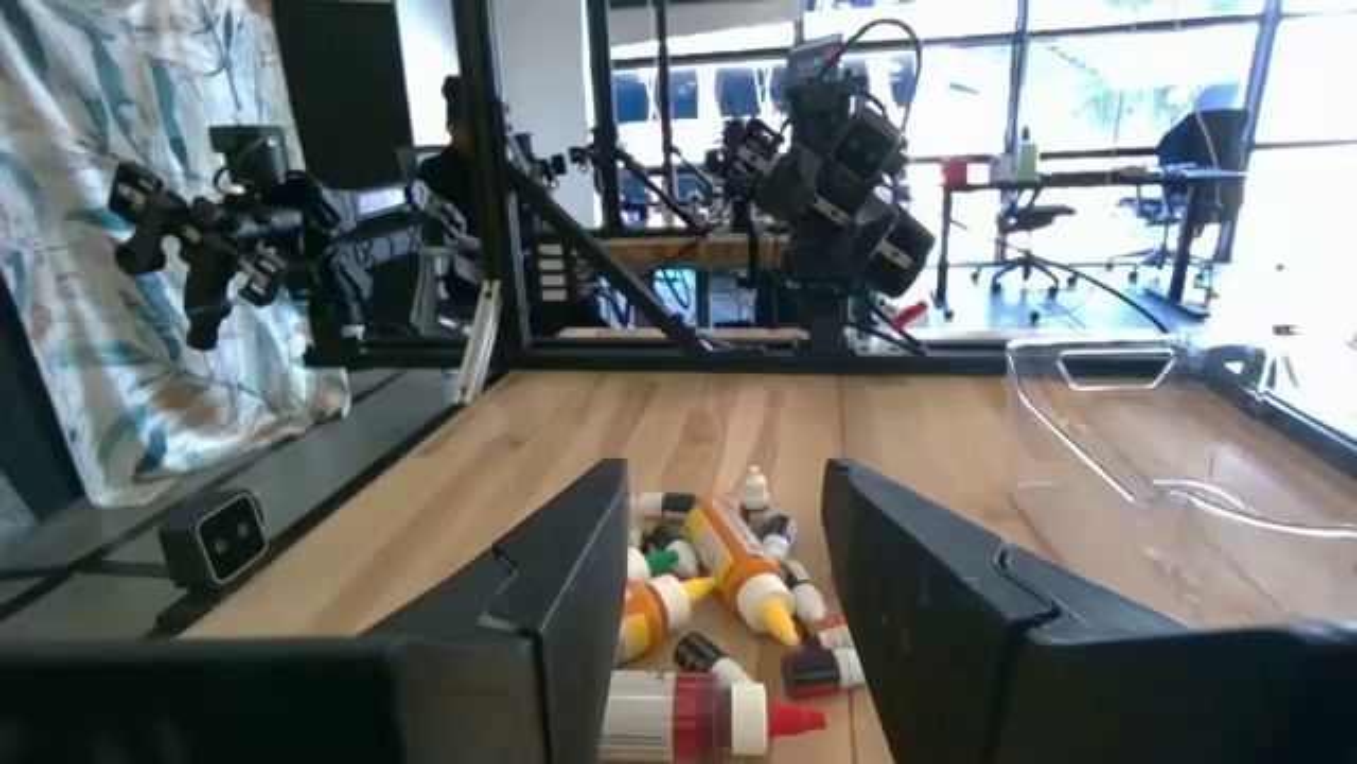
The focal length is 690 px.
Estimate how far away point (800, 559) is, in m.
0.422
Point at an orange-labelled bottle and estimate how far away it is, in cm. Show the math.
Pixel: (747, 571)
Edge pixels: (720, 596), (768, 558)
Size in the image = sqrt((768 - 720)^2 + (596 - 558)^2) = 61 px
Actual size: about 3.3 cm
Distance from the camera = focal length * actual size / size in the image = 690 * 3.3 / 61 = 37.3 cm
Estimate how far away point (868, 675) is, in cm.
9.1
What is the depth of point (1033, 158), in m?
3.545
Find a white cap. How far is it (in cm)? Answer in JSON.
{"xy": [747, 692], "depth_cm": 28.6}
